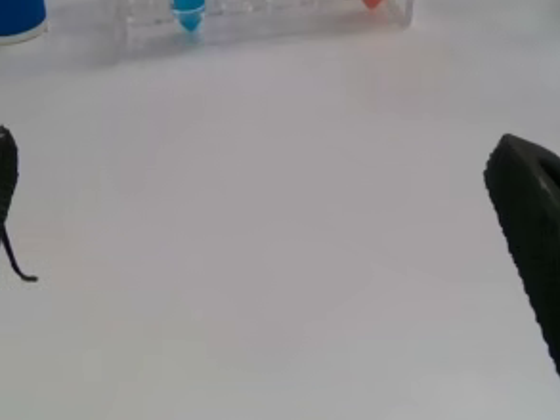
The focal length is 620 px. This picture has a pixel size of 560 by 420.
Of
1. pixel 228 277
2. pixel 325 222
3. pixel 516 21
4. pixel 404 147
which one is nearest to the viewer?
pixel 228 277

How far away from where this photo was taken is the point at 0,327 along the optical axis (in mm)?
296

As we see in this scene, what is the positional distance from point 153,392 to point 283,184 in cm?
14.6

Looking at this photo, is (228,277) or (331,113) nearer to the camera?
(228,277)

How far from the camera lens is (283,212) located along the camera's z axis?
349 millimetres

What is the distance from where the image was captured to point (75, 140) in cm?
40.1

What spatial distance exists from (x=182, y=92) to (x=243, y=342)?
0.699ft

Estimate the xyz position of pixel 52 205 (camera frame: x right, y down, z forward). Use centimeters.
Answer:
(-13.6, -0.3, 35.6)

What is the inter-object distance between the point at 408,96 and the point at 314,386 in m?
0.23

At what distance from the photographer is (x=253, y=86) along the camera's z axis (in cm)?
43.9

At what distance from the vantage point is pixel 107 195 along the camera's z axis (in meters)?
0.36

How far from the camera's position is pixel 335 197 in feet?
1.17

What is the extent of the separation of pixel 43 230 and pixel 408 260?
0.657 feet

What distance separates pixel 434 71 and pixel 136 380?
0.30 m

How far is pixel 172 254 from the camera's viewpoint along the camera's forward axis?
1.075ft

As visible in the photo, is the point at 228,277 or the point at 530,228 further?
the point at 228,277

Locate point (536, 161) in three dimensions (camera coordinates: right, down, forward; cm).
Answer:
(4.3, -0.8, 11.0)

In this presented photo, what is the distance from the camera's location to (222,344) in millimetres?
289

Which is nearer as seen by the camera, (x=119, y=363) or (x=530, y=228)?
(x=530, y=228)

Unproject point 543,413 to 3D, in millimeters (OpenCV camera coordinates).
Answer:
(104, 81, 267)

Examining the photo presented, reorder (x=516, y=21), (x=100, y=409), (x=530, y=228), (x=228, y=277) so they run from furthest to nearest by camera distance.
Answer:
(x=516, y=21)
(x=228, y=277)
(x=100, y=409)
(x=530, y=228)

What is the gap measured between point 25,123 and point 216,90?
0.455 feet

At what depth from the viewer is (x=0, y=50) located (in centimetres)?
49.4
